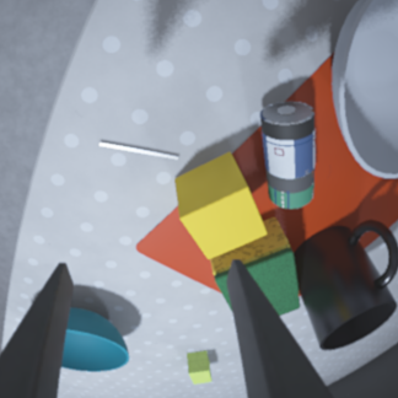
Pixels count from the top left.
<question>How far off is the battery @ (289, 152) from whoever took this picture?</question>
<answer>16.0 centimetres.</answer>
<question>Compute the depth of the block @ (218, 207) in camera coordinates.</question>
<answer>16.2 centimetres.</answer>
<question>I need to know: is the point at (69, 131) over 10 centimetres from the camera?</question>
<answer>Yep.</answer>
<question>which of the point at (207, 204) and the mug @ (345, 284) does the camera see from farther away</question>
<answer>The mug @ (345, 284).</answer>
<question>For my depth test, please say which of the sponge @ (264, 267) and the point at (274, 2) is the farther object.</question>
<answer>The sponge @ (264, 267).</answer>
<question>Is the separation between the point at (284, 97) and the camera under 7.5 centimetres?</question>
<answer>Nope.</answer>
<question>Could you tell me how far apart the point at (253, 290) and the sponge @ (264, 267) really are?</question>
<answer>12.8 centimetres.</answer>
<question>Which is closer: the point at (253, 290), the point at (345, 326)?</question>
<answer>The point at (253, 290).</answer>
